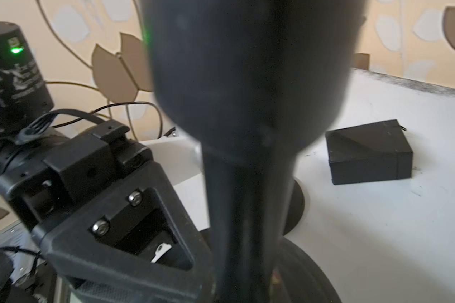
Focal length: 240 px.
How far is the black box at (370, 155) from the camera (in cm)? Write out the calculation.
Physical span: about 7.8 cm
Endpoints: (366, 124), (374, 181)
Span in pixels = sqrt((374 - 366)^2 + (181 - 124)^2) = 58 px
Depth = focal length * physical span / span in pixels = 240 * 7.8 / 58 = 32.3 cm
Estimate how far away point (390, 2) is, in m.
0.46
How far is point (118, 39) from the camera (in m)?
0.55
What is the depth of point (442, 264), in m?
0.24
